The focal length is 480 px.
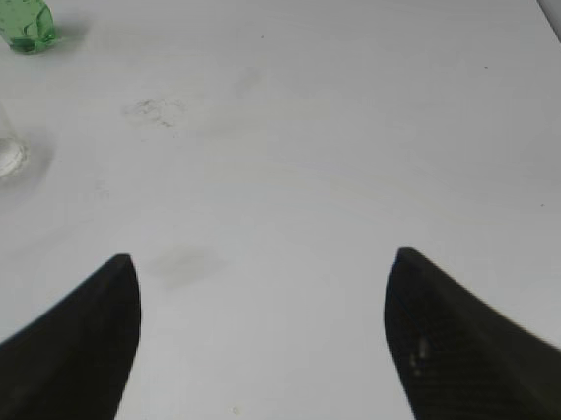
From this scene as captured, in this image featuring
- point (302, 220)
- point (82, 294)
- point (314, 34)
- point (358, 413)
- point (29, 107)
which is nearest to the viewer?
point (82, 294)

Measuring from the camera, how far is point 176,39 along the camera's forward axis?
54.7 cm

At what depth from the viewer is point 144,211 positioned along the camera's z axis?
1.331 feet

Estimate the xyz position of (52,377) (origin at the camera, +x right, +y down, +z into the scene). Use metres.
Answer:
(-0.034, 0.025, 0.072)

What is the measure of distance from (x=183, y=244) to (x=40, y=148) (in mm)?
184

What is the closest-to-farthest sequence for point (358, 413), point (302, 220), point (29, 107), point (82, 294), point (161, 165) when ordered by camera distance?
point (82, 294) → point (358, 413) → point (302, 220) → point (161, 165) → point (29, 107)

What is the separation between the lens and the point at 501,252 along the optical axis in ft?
1.24

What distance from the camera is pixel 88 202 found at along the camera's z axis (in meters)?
0.41

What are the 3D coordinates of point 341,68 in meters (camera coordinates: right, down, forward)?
(0.065, -0.150, 0.509)

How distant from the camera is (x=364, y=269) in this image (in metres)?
0.37

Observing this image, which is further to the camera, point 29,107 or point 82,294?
point 29,107

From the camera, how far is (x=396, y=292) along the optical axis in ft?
0.38

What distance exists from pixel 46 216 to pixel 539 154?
429 mm

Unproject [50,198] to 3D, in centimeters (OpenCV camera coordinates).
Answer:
(-19.9, -1.0, 41.7)

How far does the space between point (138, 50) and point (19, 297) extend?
0.30 metres

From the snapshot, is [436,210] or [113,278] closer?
[113,278]

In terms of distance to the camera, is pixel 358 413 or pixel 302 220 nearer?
pixel 358 413

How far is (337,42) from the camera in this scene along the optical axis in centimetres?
53.5

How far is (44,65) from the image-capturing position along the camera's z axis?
0.53 m

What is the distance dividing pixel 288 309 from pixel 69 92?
1.092 ft

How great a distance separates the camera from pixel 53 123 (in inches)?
18.60

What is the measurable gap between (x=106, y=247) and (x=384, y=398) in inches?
9.20

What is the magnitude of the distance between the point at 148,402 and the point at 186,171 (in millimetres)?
195
